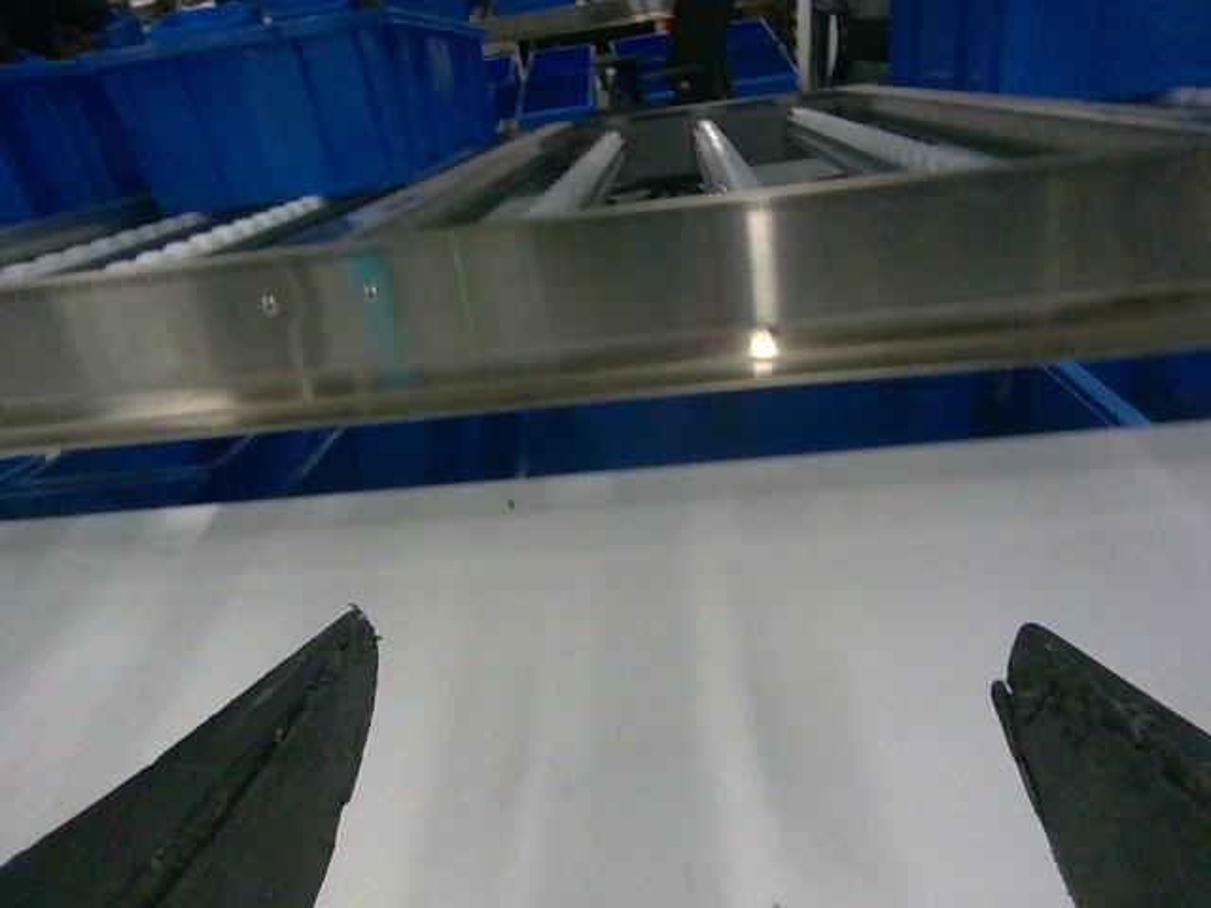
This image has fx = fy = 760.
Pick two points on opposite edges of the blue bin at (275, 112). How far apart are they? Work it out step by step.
Physical size ≈ 46.9 cm
Edges: (130, 136), (485, 80)
Size in the image = √((485 − 130)² + (136 − 80)²) = 359 px
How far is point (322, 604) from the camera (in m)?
0.44
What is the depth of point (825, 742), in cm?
32.4
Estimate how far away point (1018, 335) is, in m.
0.40
